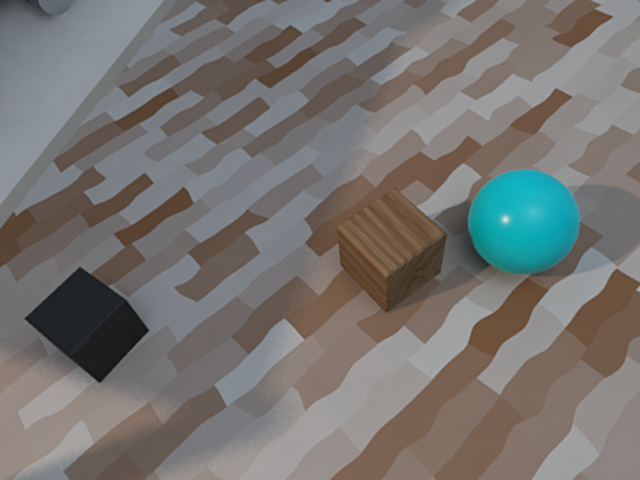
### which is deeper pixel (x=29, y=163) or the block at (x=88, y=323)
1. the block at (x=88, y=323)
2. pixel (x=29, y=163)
2

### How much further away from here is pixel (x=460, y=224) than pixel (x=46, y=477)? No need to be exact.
0.05 m

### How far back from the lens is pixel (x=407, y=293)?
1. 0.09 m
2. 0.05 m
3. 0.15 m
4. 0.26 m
4

